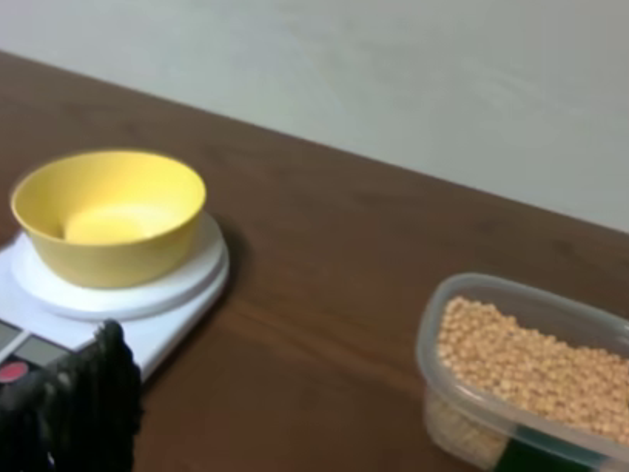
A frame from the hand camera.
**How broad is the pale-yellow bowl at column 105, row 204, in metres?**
roughly 0.109 metres

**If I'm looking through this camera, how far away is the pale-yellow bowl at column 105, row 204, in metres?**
roughly 0.380 metres

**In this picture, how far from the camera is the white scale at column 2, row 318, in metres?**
roughly 0.307 metres

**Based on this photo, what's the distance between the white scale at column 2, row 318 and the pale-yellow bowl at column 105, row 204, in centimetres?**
roughly 10.4 centimetres

